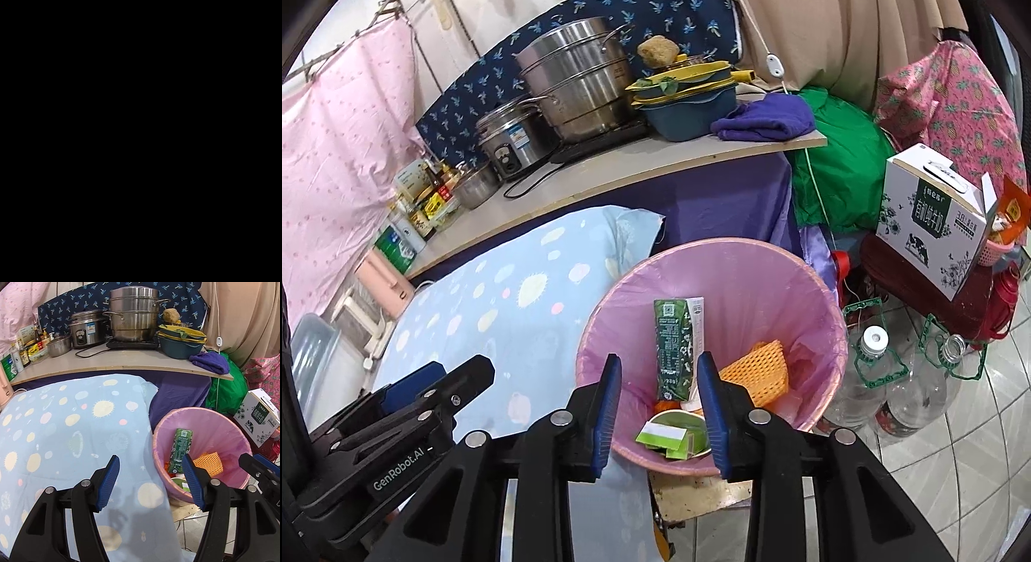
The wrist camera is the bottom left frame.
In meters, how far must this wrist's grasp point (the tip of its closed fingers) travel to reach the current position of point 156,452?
0.120

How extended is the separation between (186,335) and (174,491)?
0.549 meters

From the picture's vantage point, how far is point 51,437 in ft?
0.958

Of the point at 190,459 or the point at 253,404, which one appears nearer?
the point at 190,459

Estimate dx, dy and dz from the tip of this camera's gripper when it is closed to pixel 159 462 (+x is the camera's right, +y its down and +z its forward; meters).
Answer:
(0.026, 0.040, 0.102)

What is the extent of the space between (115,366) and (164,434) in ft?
1.133

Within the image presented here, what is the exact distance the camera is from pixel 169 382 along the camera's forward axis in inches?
25.05

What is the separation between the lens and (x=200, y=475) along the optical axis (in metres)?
0.082

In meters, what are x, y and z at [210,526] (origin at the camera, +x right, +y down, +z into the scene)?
(0.030, 0.048, 0.039)

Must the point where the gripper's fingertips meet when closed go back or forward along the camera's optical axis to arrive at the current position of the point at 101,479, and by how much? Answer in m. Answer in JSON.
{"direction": "back", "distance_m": 0.048}

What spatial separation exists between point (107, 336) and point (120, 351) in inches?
17.09

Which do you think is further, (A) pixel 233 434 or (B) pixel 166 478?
(A) pixel 233 434

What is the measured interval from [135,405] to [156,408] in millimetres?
378

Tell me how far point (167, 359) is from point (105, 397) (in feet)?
1.137

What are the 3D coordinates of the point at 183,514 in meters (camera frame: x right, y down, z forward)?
(0.143, 0.322, 0.359)

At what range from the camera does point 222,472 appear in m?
0.301

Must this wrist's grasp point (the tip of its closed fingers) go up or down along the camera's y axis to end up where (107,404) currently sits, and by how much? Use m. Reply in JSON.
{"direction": "up", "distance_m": 0.084}

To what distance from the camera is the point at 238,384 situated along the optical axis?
0.601m

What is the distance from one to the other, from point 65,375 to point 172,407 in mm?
590

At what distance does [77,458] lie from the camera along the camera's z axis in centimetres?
25.9

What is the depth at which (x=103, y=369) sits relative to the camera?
0.498m

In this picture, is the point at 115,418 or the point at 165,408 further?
the point at 165,408

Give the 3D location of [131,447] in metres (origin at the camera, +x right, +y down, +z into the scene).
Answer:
(-0.020, 0.056, 0.286)

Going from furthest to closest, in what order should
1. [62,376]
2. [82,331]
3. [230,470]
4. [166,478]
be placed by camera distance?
[82,331] → [62,376] → [230,470] → [166,478]

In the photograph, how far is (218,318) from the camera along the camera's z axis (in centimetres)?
56.4

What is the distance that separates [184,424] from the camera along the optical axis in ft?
1.139

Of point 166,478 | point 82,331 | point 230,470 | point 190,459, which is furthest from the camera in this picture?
point 82,331
